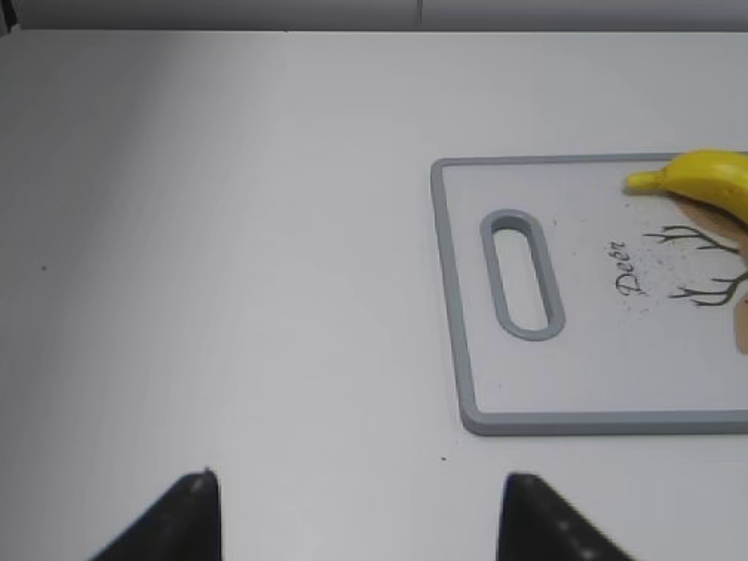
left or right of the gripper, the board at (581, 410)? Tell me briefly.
Right.
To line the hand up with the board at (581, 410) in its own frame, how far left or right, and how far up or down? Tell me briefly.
Shift 121 mm right and 101 mm down.
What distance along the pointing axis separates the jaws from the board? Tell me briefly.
Approx. 250 mm.
